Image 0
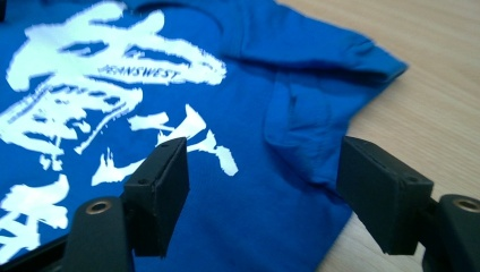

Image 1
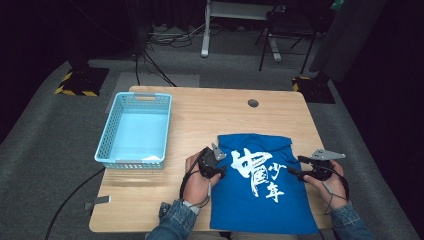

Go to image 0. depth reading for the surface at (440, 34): 0.20 m
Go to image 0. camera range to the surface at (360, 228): 0.12 m
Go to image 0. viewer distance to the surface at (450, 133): 0.15 m
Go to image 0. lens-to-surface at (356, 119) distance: 0.16 m
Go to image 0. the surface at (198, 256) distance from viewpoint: 0.12 m
